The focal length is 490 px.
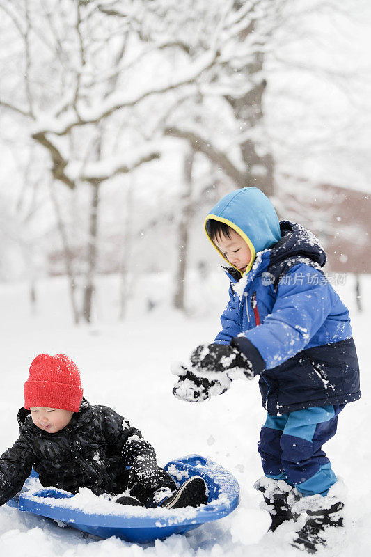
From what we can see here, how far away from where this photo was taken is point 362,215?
10.1 meters

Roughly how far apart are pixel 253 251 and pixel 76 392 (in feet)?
3.25

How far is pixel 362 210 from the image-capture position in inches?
398

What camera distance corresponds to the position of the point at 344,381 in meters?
1.76

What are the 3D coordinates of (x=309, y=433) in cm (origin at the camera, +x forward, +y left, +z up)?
(173, -44, -55)

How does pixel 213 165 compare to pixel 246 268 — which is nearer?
pixel 246 268

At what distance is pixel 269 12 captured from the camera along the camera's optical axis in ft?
24.5

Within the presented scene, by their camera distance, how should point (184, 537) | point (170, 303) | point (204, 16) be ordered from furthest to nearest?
point (170, 303) → point (204, 16) → point (184, 537)

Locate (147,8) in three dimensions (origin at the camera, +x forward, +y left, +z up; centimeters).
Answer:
(699, 54, 387)

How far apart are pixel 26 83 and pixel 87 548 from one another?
22.3ft

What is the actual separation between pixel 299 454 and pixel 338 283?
4.08 ft

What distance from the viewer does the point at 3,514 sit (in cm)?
189

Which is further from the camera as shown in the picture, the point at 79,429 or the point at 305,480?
the point at 79,429

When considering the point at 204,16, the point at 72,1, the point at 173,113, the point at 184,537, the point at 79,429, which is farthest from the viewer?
the point at 173,113

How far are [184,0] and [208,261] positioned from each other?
10.2m

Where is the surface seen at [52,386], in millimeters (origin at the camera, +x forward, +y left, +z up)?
(2066, 564, -459)

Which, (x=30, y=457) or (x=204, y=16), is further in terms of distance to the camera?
(x=204, y=16)

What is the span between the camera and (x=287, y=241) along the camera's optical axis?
1.77 metres

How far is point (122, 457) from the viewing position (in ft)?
7.03

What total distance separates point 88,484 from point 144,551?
502mm

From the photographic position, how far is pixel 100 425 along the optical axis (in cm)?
212

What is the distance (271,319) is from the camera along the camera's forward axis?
5.09ft

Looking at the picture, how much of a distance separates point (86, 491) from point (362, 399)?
7.34 feet
